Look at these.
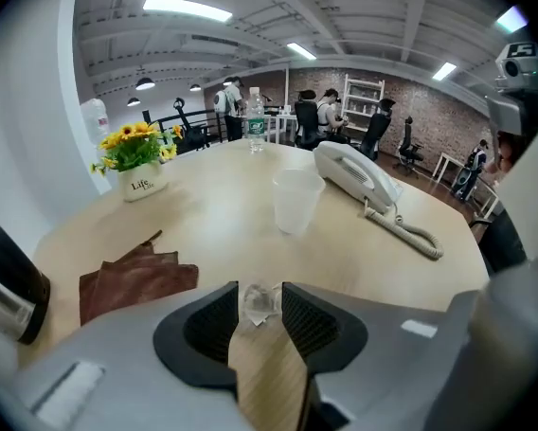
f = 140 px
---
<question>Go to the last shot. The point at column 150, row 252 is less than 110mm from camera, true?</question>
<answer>no</answer>
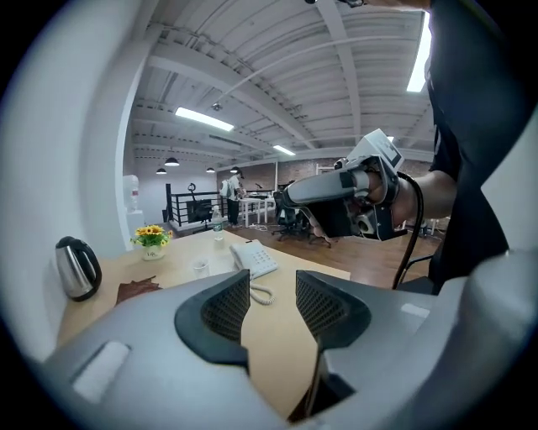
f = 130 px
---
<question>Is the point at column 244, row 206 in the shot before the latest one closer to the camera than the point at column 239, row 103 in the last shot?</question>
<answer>yes</answer>
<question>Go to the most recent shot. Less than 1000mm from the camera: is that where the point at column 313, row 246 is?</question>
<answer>no</answer>
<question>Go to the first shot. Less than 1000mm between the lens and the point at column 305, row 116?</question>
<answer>no</answer>
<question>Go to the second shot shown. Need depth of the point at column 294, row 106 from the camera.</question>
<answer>2318mm</answer>
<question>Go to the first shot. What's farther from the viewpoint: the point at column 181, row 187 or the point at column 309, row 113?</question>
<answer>the point at column 309, row 113</answer>
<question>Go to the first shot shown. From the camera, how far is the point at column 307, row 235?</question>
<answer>205mm</answer>
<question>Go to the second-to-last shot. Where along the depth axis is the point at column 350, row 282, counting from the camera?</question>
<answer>149mm</answer>
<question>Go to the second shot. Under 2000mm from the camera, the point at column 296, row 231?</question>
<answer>no</answer>
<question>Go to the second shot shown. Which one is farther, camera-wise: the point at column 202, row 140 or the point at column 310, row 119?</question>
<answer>the point at column 202, row 140</answer>
